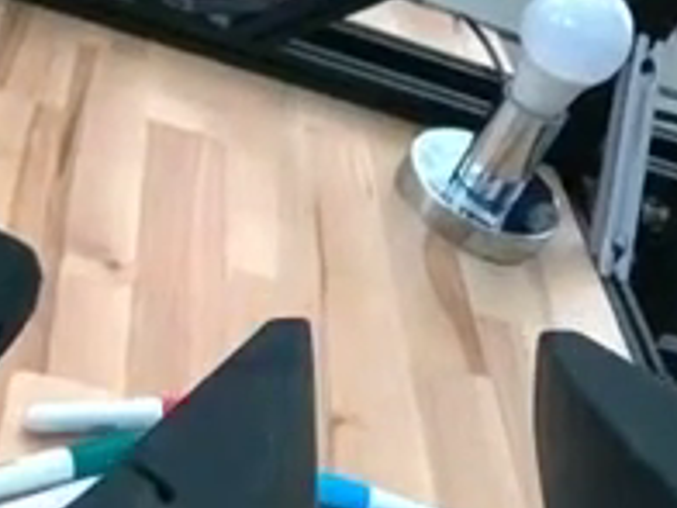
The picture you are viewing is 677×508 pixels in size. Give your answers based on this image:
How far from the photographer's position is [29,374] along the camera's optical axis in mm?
433

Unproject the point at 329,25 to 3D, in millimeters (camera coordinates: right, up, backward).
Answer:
(-5, 138, -672)

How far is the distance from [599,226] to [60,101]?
1.063 ft

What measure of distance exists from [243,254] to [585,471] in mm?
455

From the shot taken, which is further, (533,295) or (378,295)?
(533,295)

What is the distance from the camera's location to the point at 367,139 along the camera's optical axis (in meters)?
0.67

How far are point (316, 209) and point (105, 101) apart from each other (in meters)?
0.13

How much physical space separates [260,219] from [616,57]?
20.3cm

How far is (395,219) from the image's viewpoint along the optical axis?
619 mm

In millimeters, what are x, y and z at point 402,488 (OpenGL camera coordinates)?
(26, -96, -468)

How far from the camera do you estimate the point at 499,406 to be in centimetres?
53.3

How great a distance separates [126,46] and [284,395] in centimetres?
58.0

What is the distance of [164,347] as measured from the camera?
473 millimetres

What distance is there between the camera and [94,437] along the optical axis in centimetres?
41.5

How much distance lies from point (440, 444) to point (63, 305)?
17.3 centimetres

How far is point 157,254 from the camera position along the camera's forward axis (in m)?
0.52

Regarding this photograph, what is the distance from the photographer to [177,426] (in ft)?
0.27

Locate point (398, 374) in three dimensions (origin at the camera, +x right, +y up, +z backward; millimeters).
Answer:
(28, -55, -521)

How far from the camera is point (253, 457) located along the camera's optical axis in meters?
0.08
